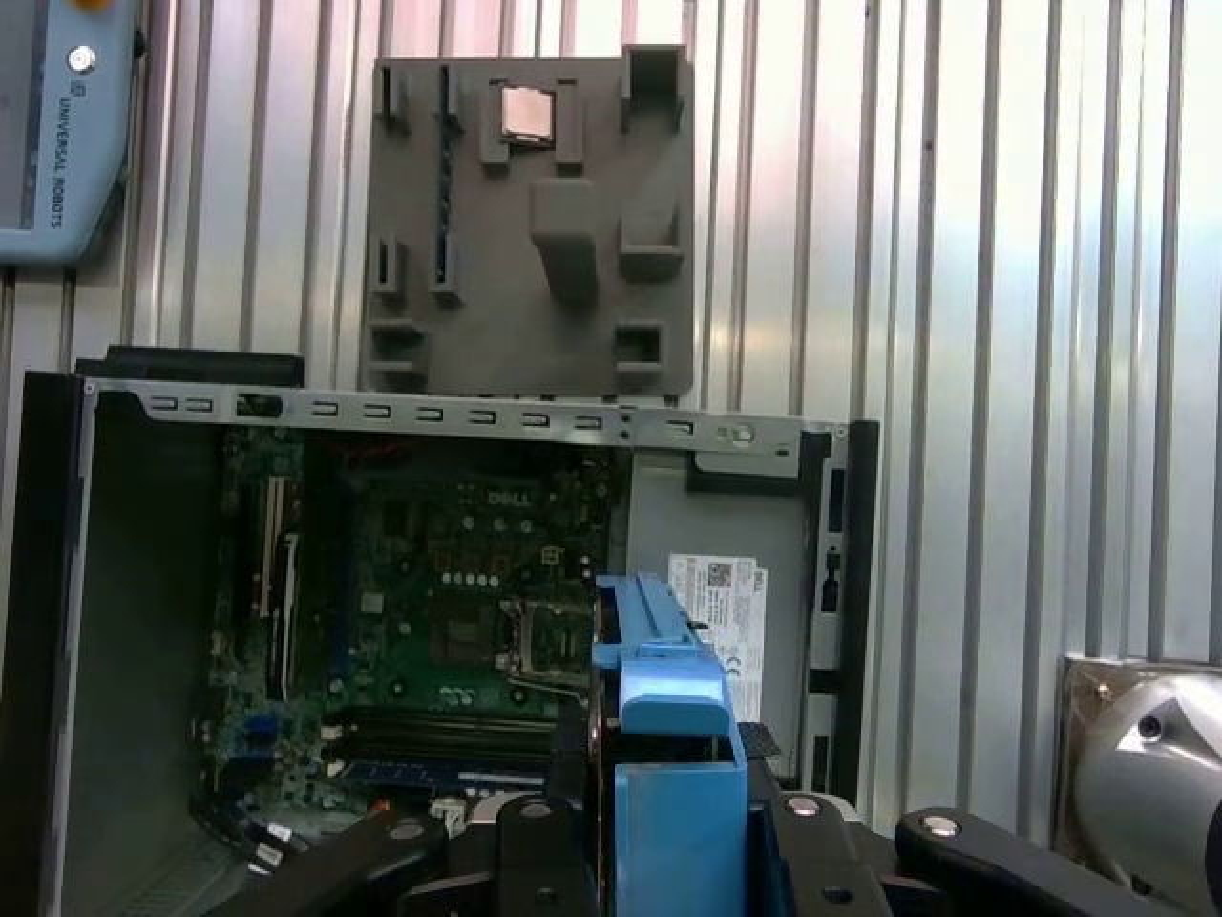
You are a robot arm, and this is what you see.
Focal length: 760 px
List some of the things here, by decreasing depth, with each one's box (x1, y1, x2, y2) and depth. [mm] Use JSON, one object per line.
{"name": "silver cpu chip", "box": [502, 86, 554, 145], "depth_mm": 476}
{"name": "green motherboard", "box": [200, 428, 626, 820], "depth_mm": 468}
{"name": "open computer case", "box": [0, 350, 878, 915], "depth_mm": 467}

